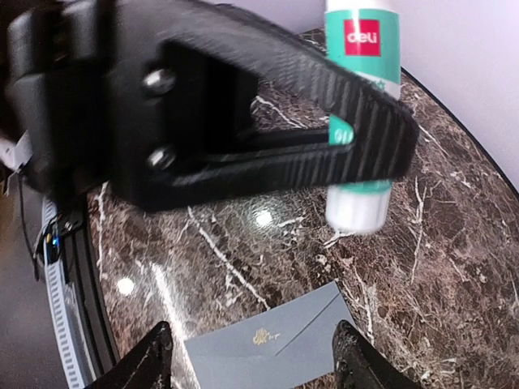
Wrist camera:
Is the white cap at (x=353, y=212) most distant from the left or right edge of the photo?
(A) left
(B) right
(A)

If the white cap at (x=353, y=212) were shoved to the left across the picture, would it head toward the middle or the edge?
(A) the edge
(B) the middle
(B)

